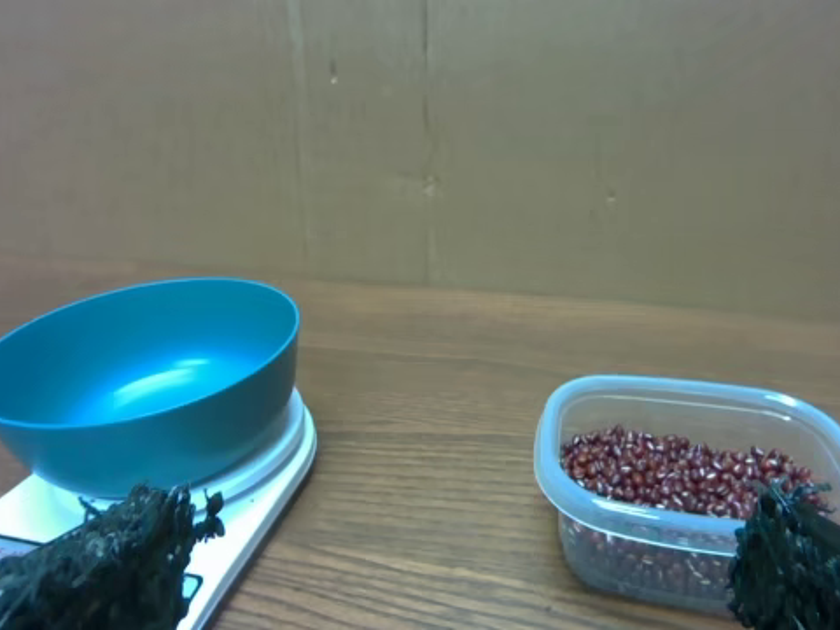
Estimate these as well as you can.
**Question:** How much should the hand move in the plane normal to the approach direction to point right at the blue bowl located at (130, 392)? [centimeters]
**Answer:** You'd move 23.0 centimeters to the left and 13.4 centimeters down.

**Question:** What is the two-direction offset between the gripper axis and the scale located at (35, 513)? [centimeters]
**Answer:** To center the scale located at (35, 513) on the tool axis, the gripper moves 24.0 centimeters to the left and 15.6 centimeters down.

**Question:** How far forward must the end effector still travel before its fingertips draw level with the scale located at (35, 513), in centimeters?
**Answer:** 16.0 centimeters ahead.

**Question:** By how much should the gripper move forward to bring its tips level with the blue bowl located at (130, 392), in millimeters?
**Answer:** Estimated 247 millimeters.

